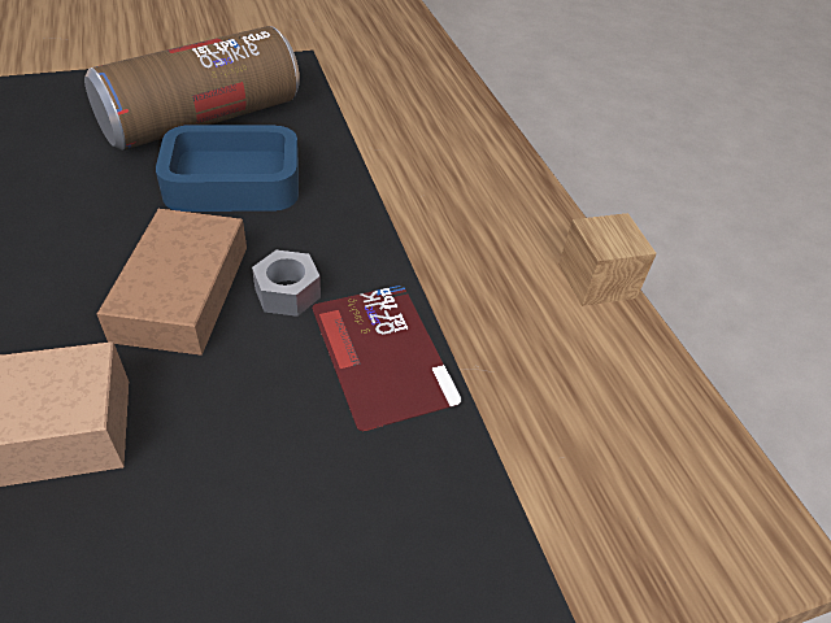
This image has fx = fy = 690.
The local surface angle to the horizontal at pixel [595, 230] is 0 degrees.
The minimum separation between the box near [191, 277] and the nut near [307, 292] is 1.3 centimeters.
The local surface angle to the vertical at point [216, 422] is 90 degrees.
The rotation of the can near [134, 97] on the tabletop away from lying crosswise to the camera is 37 degrees.
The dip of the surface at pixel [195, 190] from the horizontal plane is 90 degrees.
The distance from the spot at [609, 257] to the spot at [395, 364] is 12.9 centimeters.
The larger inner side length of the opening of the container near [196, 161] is 6.8 centimeters.
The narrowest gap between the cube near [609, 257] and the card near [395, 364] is 9.3 centimeters.
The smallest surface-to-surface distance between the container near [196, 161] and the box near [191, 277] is 2.6 centimeters.
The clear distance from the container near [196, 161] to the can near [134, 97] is 0.8 centimeters.
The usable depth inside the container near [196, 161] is 1.5 centimeters.
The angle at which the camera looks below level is 47 degrees.
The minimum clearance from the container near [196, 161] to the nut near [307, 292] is 5.5 centimeters.
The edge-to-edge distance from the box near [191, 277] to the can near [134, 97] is 8.0 centimeters.
